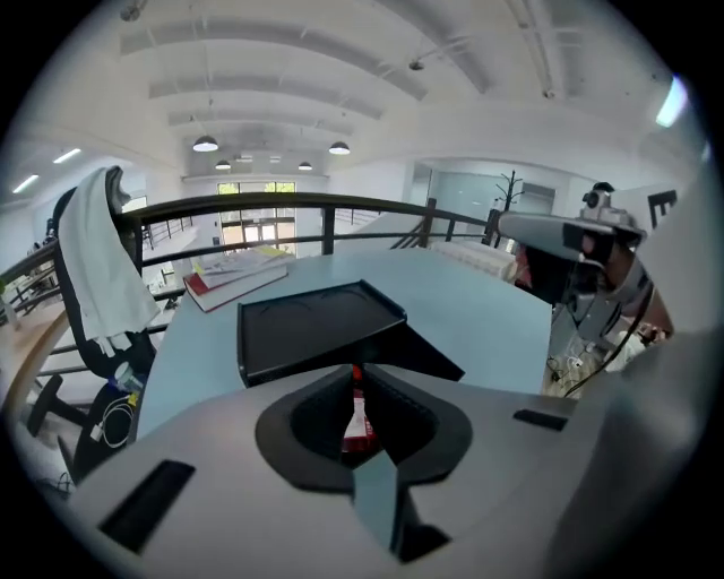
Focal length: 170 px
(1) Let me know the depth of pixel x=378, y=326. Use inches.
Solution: Pixel x=378, y=326 sits 10.1in from the camera.
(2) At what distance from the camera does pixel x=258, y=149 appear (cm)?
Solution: The depth of pixel x=258, y=149 is 403.9cm.
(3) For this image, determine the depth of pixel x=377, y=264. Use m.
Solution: The estimated depth of pixel x=377, y=264 from the camera is 0.711m.
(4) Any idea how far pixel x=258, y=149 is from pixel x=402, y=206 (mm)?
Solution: Measured in 3D, the distance from pixel x=258, y=149 to pixel x=402, y=206 is 5921mm.
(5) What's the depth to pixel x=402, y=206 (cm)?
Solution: The camera is separated from pixel x=402, y=206 by 110.7cm.
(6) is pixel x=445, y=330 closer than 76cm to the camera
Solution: yes
